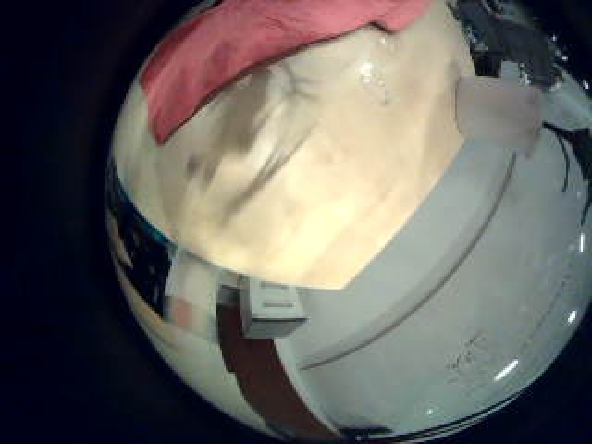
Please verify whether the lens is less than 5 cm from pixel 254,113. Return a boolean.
false
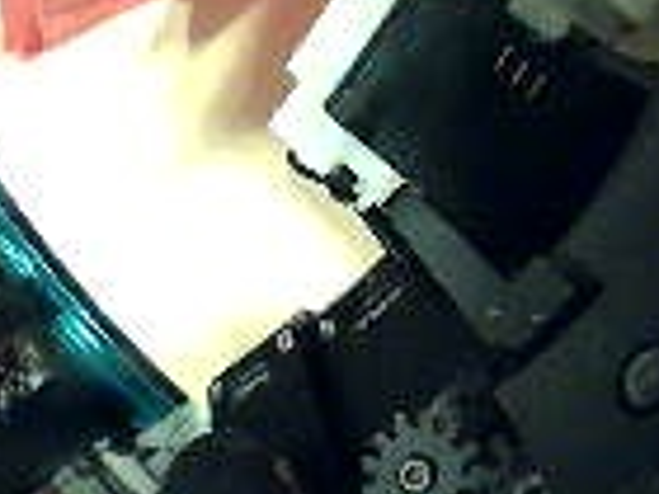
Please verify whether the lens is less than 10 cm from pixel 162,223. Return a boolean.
false
